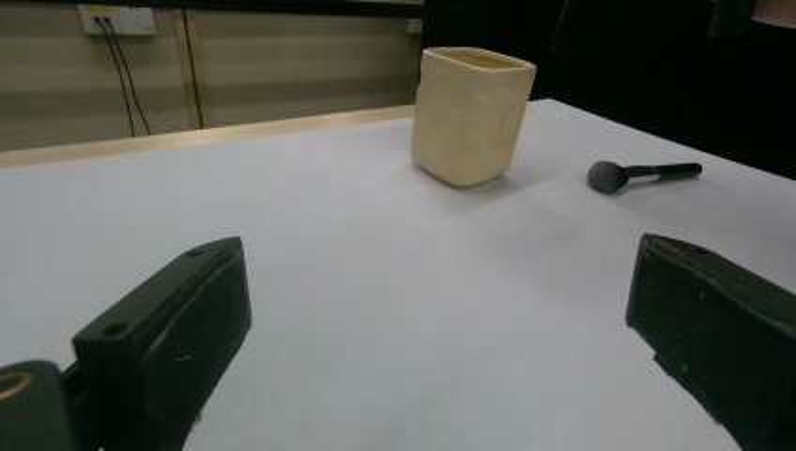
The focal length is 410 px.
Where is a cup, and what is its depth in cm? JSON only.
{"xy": [475, 81], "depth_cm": 32.1}
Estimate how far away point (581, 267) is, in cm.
29.4
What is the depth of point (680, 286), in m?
0.078
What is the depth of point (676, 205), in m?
0.400
